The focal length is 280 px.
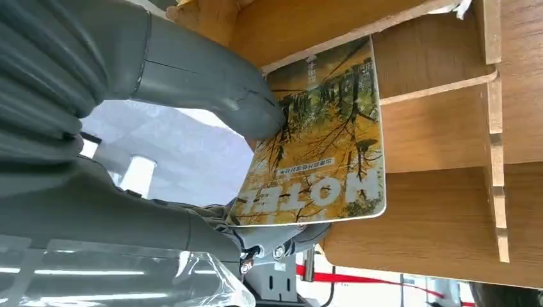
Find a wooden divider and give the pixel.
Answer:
[442, 87]

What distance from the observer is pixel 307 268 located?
1.359 metres

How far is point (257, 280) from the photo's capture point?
1.004 metres

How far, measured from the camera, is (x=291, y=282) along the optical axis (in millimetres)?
1121

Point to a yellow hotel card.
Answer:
(319, 141)
